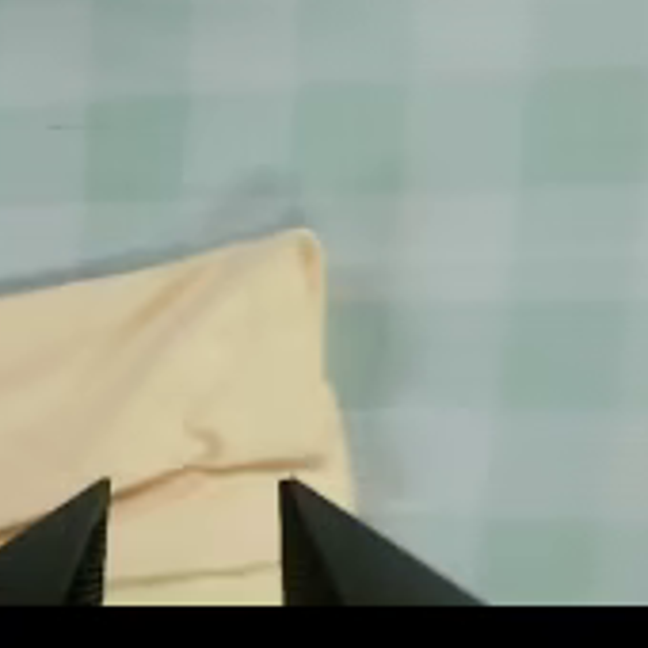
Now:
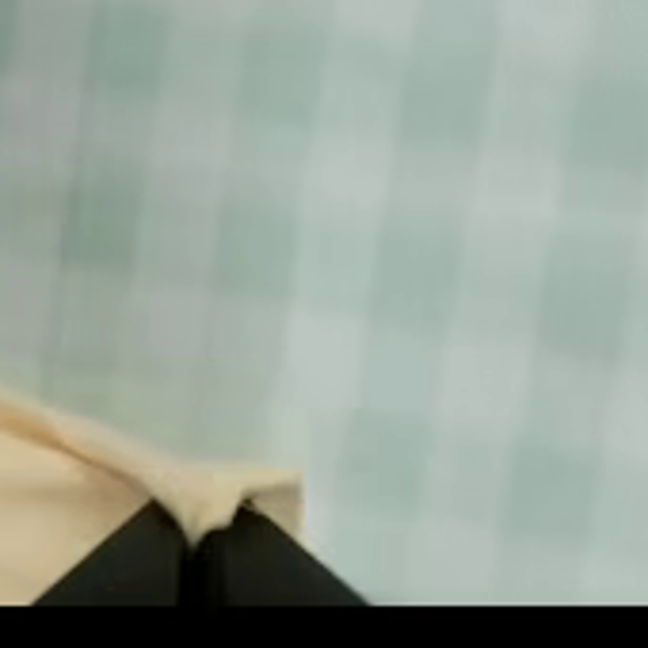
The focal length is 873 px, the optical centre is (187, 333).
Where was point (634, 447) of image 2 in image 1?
out of view
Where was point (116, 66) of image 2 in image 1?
out of view
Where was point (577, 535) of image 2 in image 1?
out of view
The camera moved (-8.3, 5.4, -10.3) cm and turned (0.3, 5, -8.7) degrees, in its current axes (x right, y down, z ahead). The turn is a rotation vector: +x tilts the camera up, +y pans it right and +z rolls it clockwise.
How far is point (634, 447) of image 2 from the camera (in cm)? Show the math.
In image 1: out of view, so can't triangulate
Estimated depth ≈ 41.6 cm
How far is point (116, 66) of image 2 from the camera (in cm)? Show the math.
In image 1: out of view, so can't triangulate
Estimated depth ≈ 44.6 cm
